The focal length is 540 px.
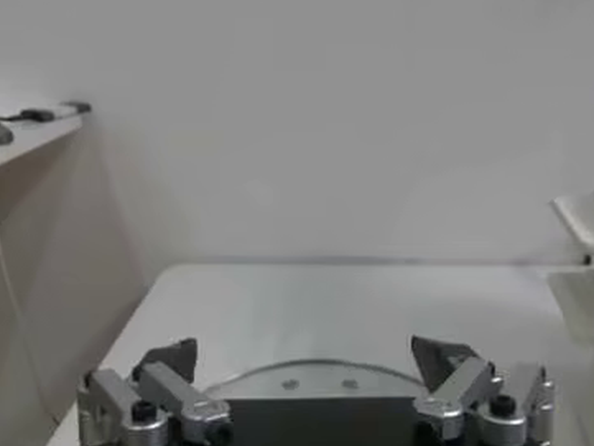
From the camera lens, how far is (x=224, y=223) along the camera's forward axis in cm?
73.0

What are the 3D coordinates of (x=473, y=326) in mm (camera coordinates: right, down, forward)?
(184, 108, 576)

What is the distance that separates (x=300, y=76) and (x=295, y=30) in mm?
53

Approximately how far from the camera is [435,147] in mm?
671

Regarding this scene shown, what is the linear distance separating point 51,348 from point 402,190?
1.901 ft

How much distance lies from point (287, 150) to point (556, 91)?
32.2 cm

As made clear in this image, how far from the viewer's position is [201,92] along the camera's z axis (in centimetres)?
67.4

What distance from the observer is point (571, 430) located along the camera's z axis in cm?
43.1

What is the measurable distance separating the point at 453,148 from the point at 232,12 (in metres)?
0.31

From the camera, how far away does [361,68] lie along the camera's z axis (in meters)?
0.65

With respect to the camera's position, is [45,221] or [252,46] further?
[45,221]

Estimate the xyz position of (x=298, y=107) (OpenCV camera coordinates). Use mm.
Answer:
(1, -141, 669)

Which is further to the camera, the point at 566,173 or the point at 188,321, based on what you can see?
the point at 566,173

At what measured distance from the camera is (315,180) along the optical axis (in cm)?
69.9

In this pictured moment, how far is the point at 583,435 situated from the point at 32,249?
27.85 inches

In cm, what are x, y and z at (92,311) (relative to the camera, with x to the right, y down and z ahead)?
(-30.5, 13.2, 79.6)

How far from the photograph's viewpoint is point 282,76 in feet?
2.16

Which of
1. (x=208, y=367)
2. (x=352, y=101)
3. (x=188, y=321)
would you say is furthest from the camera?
(x=352, y=101)

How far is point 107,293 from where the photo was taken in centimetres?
78.3

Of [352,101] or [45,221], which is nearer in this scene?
[352,101]

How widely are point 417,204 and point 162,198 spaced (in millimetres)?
336

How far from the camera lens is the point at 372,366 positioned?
512mm

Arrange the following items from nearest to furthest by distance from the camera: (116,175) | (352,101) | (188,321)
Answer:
(188,321) → (352,101) → (116,175)
